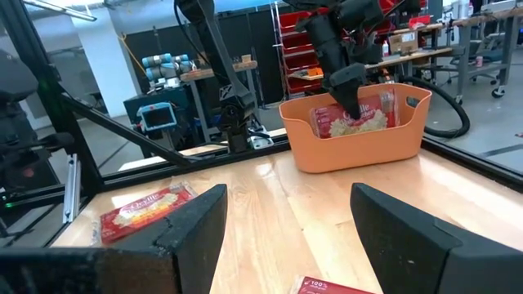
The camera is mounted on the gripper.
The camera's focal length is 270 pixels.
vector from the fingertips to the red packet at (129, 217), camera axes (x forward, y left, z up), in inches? (13.4, 9.4, -4.0)
